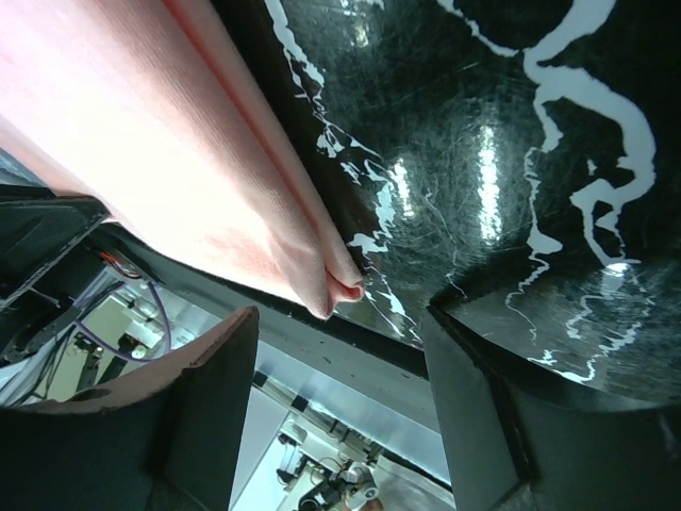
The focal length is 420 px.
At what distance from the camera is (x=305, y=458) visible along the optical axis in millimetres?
1045

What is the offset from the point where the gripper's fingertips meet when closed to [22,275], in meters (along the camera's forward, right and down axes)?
(0.109, -0.200, -0.010)

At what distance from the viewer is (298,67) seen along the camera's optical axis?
0.279ft

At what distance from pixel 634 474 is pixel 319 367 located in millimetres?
332

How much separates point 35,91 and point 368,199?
0.110m

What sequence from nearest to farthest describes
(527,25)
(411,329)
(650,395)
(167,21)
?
(527,25)
(167,21)
(650,395)
(411,329)

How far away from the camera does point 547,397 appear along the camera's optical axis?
69mm

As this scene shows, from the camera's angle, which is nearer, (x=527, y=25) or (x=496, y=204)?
(x=527, y=25)

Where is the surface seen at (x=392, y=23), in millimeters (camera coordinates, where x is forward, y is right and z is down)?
(66, 8, -38)

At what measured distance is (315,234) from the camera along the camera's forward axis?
0.405ft

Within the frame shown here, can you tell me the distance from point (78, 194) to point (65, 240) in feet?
0.101

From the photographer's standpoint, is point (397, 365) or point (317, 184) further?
point (397, 365)

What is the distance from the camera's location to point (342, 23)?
0.232 feet

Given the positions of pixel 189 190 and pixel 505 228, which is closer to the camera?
pixel 505 228

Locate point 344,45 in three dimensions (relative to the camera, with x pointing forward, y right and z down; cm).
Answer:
(7.4, 0.0, -3.9)

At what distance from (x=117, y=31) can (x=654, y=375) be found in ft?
0.483

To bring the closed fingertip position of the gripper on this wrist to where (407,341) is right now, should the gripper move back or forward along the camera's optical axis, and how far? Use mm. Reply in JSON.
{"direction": "forward", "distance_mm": 44}

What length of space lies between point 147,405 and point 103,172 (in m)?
0.128

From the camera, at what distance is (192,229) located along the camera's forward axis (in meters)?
0.164

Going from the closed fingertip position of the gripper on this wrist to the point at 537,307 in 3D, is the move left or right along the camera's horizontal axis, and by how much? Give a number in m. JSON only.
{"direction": "right", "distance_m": 0.053}

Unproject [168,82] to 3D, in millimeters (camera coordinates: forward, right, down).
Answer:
(84, -36, -36)

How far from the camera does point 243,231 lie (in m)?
0.142

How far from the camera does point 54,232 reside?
255 millimetres

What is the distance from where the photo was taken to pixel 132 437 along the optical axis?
61 millimetres

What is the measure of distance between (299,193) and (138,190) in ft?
0.272

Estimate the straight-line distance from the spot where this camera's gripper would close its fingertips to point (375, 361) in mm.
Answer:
112

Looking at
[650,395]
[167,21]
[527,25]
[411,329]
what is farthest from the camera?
[411,329]
